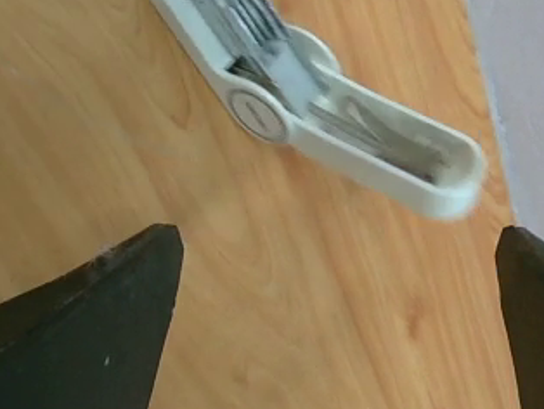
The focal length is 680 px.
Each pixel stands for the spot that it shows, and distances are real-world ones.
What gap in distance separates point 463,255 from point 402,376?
0.06m

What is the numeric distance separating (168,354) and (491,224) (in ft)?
0.60

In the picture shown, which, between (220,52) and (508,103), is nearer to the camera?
(220,52)

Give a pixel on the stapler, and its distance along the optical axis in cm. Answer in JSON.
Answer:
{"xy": [312, 97], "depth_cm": 20.0}

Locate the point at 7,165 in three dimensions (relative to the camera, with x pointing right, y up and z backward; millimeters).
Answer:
(-63, 10, -172)

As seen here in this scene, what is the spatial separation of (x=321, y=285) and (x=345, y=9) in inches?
3.97

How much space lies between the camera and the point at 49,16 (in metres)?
0.17

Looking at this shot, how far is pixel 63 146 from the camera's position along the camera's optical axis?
0.18 meters

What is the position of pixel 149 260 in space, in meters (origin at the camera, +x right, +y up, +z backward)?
(-0.023, -0.010, -0.134)

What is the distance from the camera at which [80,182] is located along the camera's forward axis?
18.5 cm

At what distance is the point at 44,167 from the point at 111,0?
0.05 meters

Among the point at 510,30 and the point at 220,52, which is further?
the point at 510,30

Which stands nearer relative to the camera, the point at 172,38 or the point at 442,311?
the point at 172,38

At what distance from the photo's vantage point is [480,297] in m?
0.33

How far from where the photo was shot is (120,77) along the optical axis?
187mm

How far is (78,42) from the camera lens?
0.584 feet

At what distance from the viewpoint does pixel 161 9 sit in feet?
0.62

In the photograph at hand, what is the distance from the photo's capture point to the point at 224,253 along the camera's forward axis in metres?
0.22
